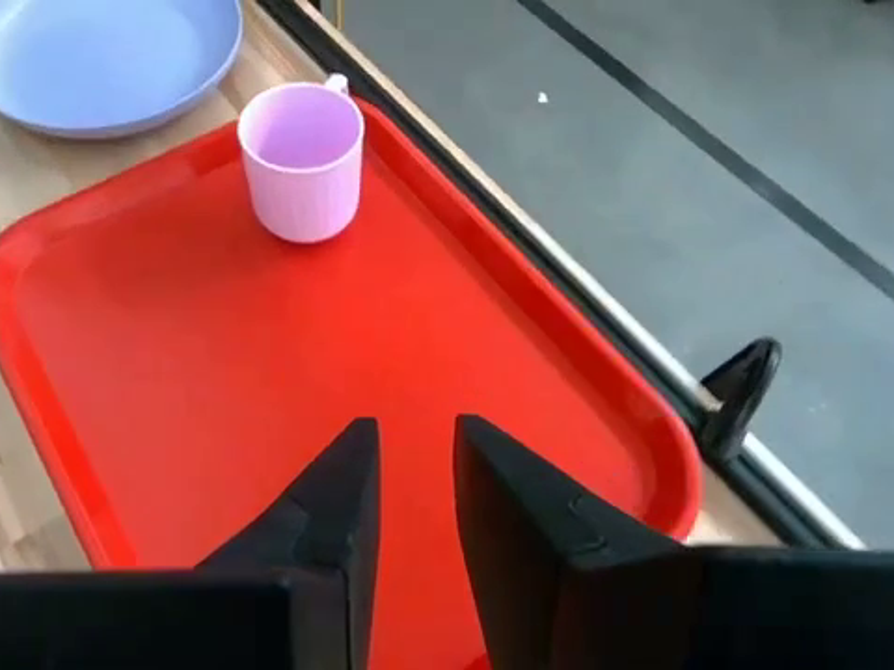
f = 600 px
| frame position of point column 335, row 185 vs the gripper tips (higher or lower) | higher |
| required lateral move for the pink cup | left |
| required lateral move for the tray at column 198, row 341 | left |
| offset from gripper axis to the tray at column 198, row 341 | left: 5.0 inches; down: 3.8 inches |
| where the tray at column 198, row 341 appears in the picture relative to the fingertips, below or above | above |
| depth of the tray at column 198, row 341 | 17.1 inches |
